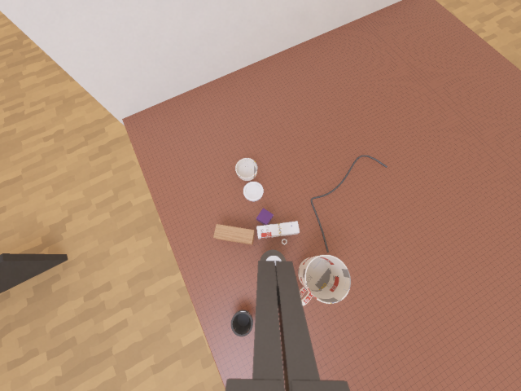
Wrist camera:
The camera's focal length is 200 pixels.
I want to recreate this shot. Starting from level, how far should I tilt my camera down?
~73 degrees
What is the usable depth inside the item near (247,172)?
~23 mm
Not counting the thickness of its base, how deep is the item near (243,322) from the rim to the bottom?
~30 mm
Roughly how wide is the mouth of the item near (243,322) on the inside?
~39 mm
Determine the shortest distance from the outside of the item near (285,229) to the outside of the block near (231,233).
~7 mm
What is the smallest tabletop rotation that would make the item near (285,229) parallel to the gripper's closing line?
~7 degrees
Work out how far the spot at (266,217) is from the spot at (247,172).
~143 mm
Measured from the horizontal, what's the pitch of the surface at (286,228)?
~0 degrees
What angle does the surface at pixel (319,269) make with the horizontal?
~0 degrees
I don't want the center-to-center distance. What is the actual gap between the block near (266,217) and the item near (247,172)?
~88 mm
